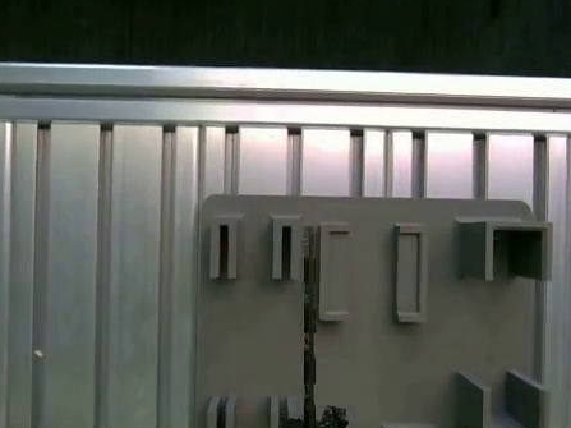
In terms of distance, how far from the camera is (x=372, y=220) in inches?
12.42

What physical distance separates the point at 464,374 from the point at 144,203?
0.223 meters

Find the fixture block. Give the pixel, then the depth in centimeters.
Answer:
(365, 360), 31.3 centimeters

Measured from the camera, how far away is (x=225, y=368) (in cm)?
31.0

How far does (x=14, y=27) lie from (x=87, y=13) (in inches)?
6.63

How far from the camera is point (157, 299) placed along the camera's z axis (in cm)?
31.4

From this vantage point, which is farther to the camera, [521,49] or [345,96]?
[521,49]

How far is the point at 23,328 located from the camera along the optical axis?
31.1 centimetres

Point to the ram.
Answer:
(309, 309)

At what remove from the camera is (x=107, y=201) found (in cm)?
31.6

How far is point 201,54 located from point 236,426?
0.967 m

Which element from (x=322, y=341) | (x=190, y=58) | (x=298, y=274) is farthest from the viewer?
(x=190, y=58)

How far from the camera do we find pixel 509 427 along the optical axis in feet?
0.964

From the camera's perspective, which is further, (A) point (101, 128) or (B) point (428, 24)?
(B) point (428, 24)

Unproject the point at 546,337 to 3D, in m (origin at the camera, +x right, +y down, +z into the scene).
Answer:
(0.168, 0.080, 0.325)

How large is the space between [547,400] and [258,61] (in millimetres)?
982

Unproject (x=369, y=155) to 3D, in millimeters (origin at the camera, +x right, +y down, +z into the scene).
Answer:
(53, -37, 324)

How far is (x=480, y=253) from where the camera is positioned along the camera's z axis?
286mm

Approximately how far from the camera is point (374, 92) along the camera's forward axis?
1.060 ft
